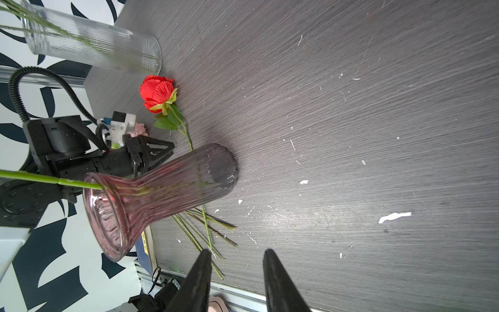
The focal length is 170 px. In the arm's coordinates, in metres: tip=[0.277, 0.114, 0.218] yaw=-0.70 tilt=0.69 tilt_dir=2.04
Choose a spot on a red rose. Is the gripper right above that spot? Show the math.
Red rose: at (156, 88)
Where the gripper would land: (321, 168)
Gap right in the picture: about -0.323 m
Gap up in the picture: about 0.126 m
Picture right, in the arm's axes = (cos(yaw), sin(yaw)) = (cos(-0.70), sin(-0.70)) = (0.765, -0.644)
Picture up, in the arm's axes = (-sin(yaw), cos(yaw)) = (0.644, 0.765)
Move = gap right * picture right + gap up * picture up = -0.323 * (0.765, -0.644) + 0.126 * (0.644, 0.765) = (-0.166, 0.304) m
Target = tip + move = (0.277, 0.114) + (-0.166, 0.304) = (0.111, 0.418) m
Distance to move = sqrt((-0.166)^2 + 0.304^2) = 0.346 m
Lined up (within 0.02 m)? 0.346 >= 0.02, so no
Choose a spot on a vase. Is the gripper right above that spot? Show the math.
Vase: at (193, 180)
Where the gripper would land: (321, 168)
Gap right in the picture: about -0.152 m
Gap up in the picture: about -0.017 m
Picture right, in the arm's axes = (cos(yaw), sin(yaw)) = (cos(-0.70), sin(-0.70)) = (0.765, -0.644)
Picture up, in the arm's axes = (-sin(yaw), cos(yaw)) = (0.644, 0.765)
Move = gap right * picture right + gap up * picture up = -0.152 * (0.765, -0.644) + (-0.017) * (0.644, 0.765) = (-0.127, 0.085) m
Target = tip + move = (0.277, 0.114) + (-0.127, 0.085) = (0.150, 0.199) m
Distance to move = sqrt((-0.127)^2 + 0.085^2) = 0.153 m
Lined up (within 0.02 m)? 0.153 >= 0.02, so no
